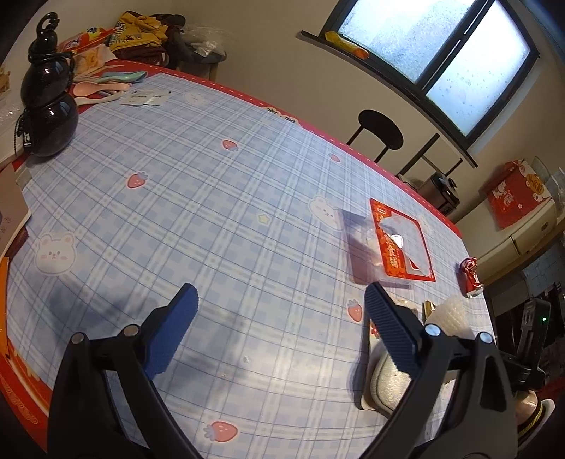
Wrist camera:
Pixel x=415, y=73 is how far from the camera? About 0.927 metres.
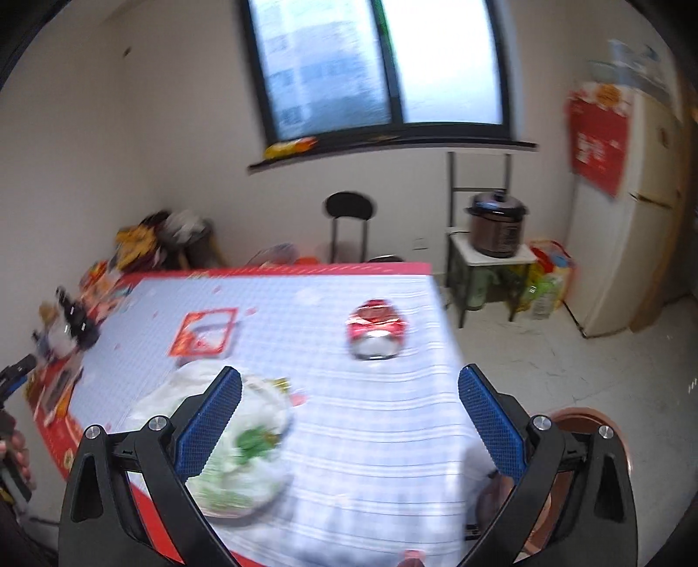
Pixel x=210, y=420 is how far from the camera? About 0.079 metres.
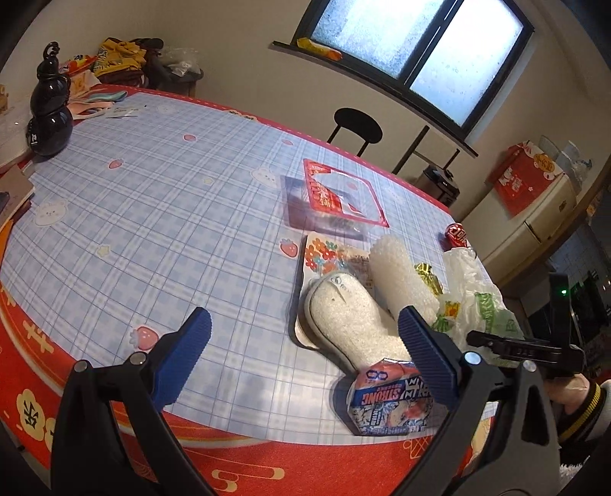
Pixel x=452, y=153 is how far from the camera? About 1.393 metres.
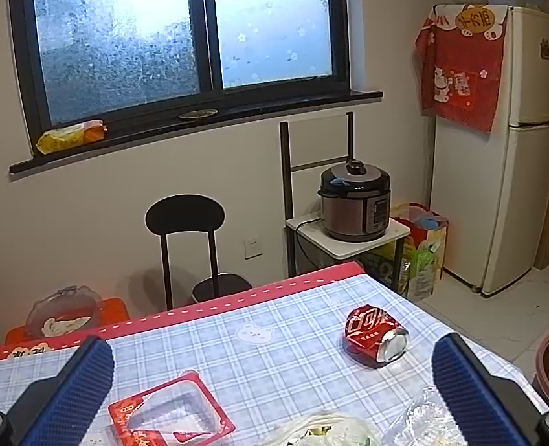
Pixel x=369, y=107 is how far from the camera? About 1.794 metres.
